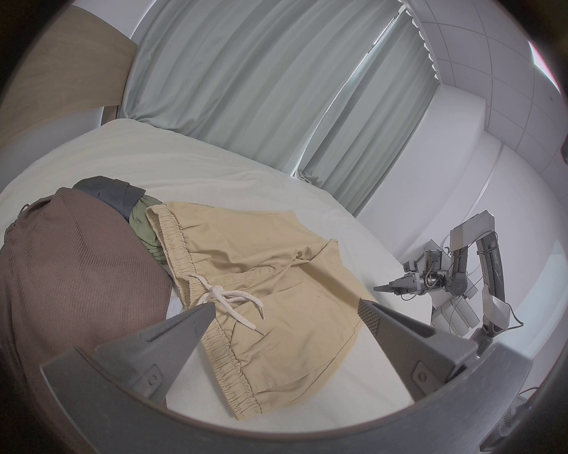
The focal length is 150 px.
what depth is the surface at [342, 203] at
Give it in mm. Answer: It's 1920 millimeters away.
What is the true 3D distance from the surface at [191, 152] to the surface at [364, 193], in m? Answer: Estimated: 2.022 meters.
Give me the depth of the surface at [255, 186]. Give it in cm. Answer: It's about 65.6 centimeters away.
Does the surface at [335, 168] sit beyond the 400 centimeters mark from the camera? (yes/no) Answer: no
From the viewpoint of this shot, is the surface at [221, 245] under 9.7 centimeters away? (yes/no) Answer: no
